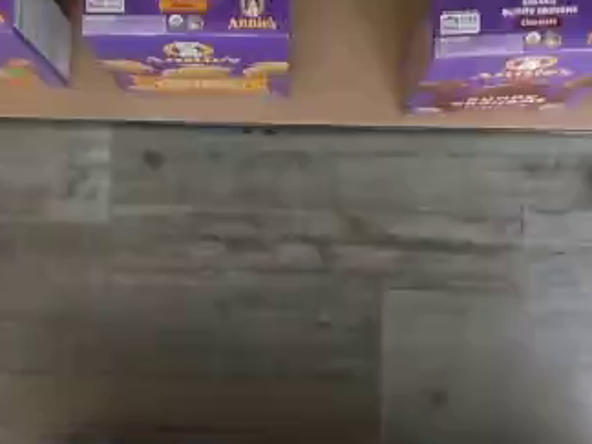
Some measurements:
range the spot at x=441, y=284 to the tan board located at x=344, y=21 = 24.8 cm.
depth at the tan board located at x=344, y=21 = 94.6 cm.
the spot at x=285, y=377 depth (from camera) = 99.3 cm.
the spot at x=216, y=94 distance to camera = 93.0 cm.
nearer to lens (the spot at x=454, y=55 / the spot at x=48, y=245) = The spot at x=454, y=55.
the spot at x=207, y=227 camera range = 100.5 cm.
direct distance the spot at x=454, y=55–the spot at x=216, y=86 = 22.5 cm.
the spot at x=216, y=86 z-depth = 89.2 cm.
